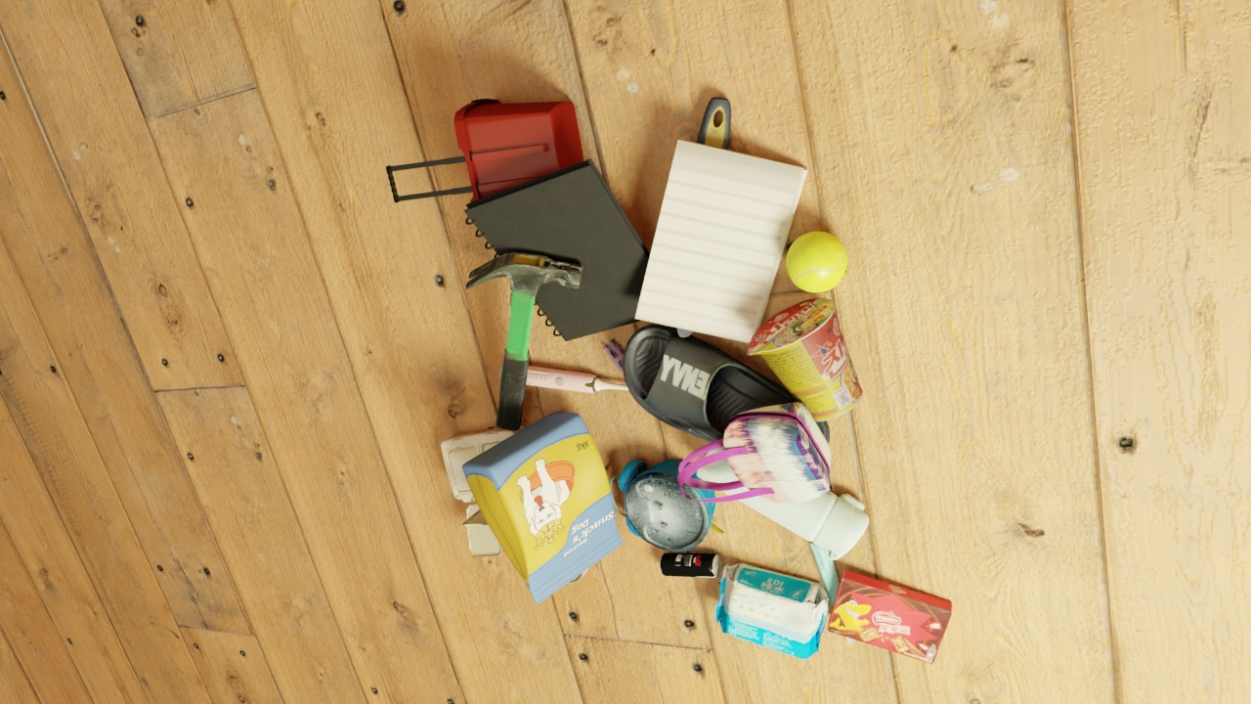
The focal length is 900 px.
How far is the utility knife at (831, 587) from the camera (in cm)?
114.2
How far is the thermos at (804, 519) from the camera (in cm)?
109.0
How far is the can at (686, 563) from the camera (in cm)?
121.5
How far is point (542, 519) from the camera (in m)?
1.13
